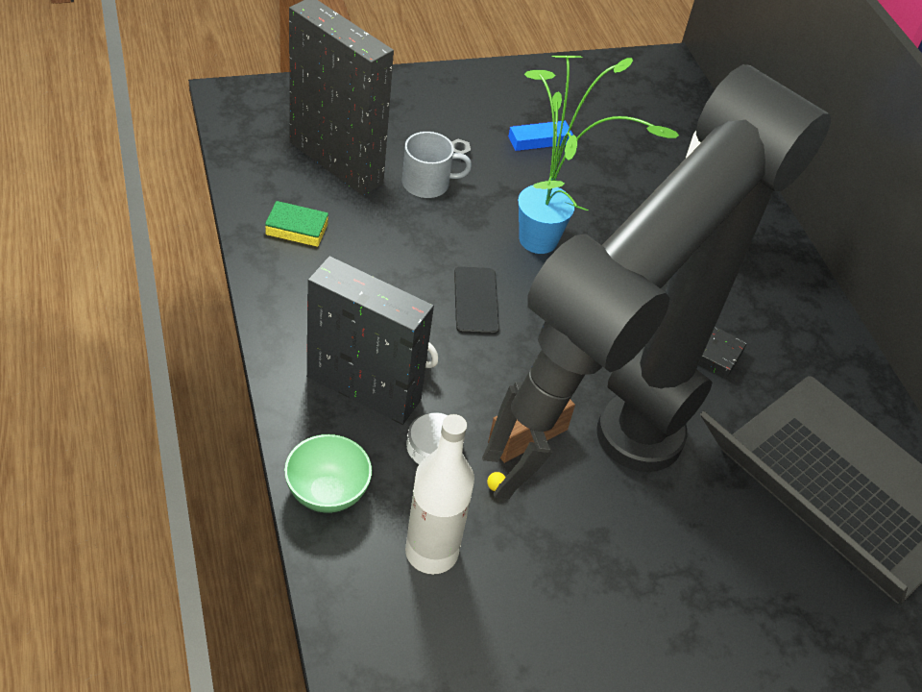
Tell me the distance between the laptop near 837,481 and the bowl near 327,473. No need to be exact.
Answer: My estimate is 0.8 m.
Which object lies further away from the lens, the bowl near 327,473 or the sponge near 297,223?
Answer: The sponge.
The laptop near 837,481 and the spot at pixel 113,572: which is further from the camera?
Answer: The spot at pixel 113,572 is deeper.
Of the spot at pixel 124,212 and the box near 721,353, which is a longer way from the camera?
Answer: It's the spot at pixel 124,212.
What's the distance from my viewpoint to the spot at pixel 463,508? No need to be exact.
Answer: Around 1.5 m.
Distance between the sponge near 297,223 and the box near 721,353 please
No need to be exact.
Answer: I'd say 0.8 m.
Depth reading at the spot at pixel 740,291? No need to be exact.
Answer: I'd estimate 2.0 m.
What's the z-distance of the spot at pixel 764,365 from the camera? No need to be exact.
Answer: Approximately 1.9 m.
